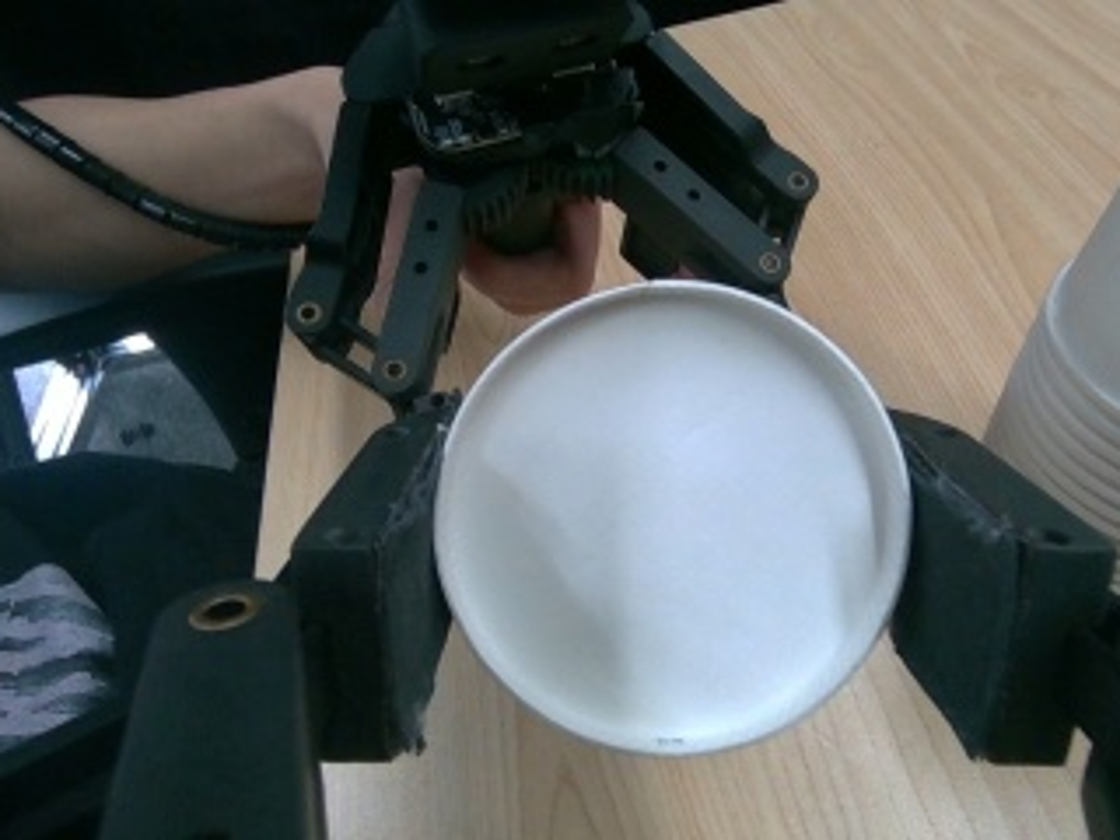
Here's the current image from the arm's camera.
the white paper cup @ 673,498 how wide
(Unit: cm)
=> roughly 5.2 centimetres
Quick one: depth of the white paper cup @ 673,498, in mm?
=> It's about 88 millimetres away.
